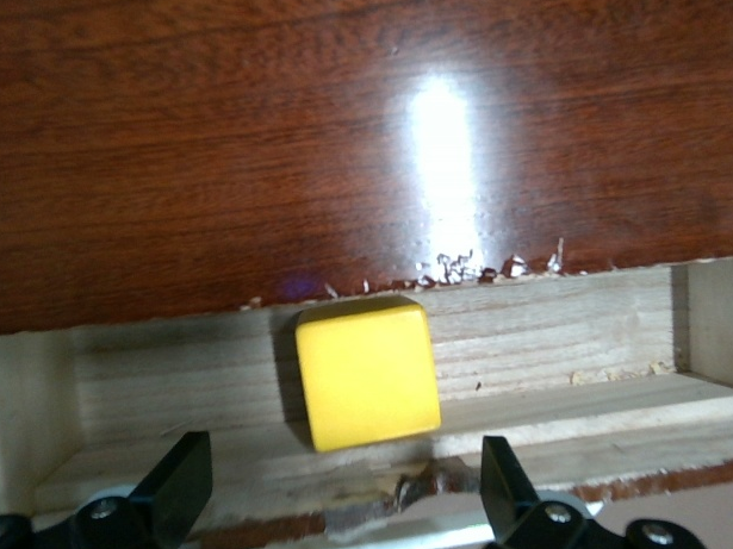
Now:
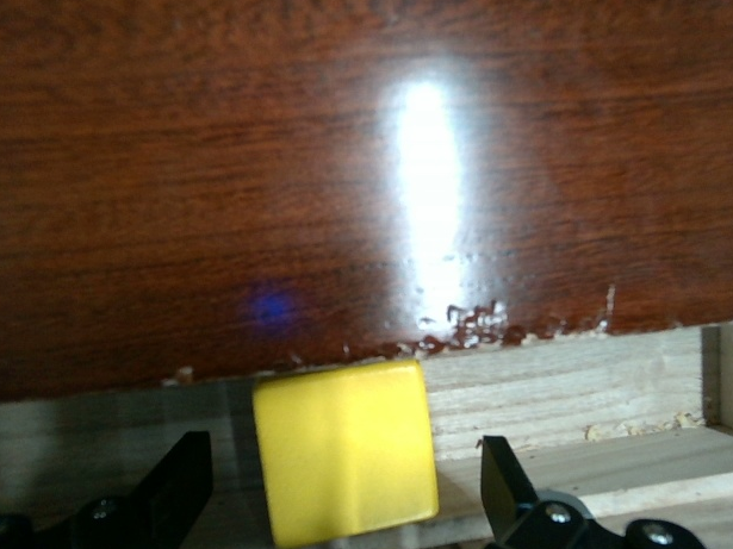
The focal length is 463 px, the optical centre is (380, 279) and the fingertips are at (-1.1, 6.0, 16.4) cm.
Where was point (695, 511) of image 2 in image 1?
[654, 432]
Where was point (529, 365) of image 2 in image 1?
[521, 320]
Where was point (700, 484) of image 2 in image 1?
[660, 411]
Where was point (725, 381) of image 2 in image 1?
[693, 334]
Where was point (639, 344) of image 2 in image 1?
[616, 302]
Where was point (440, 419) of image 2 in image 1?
[445, 366]
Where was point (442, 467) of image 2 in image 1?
[447, 404]
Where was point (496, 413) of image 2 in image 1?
[492, 361]
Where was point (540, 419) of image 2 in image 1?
[530, 366]
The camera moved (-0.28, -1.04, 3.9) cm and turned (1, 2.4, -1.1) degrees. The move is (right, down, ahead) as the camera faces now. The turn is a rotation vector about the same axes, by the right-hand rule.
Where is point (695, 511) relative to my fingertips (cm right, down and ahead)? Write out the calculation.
Match in image 1: (654, 432)
Lens distortion: small
With the camera's turn undone = (654, 432) rotated by (-1, -2.4, 1.1) degrees = (627, 442)
Shift in y = 442 − 511 = -69 px
Pixels from centre = 442 − 279 = 163 px
Depth = (focal length × move down − pixels from centre × move ahead) / shift = (463 × (-1.04) − 163 × 3.9) / (-69) = (-481.52 − 635.7) / (-69) = -1117.22 / (-69) = 16.2 cm
Right of the camera ≈ 11.2 cm
Down from the camera ≈ 8.2 cm
From the fingertips = (right, down, depth) − fingertips = (11.2, 8.2, 16.2) − (-1.1, 6.0, 16.4) = (12.3, 2.2, -0.2) cm
Between the fingers? no
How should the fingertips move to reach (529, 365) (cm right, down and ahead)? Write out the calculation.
Match in image 1: (521, 320)
Lens distortion: small
With the camera's turn undone = (521, 320) rotated by (-1, -2.4, 1.1) degrees = (499, 330)
Shift in y = 330 − 365 = -35 px
Pixels from centre = 330 − 279 = 51 px
Depth = (focal length × move down − pixels from centre × move ahead) / shift = (463 × (-1.04) − 51 × 3.9) / (-35) = (-481.52 − 198.9) / (-35) = -680.42 / (-35) = 19.4 cm
Right of the camera = (x − centre x) × depth / focal length = (529 − 380) × 19.4 / 463 = 6.2 cm
Down from the camera = (y − centre y) × depth / focal length = (365 − 279) × 19.4 / 463 = 3.6 cm
From the fingertips = (right, down, depth) − fingertips = (6.2, 3.6, 19.4) − (-1.1, 6.0, 16.4) = (7.3, -2.4, 3.0) cm
Between the fingers? no
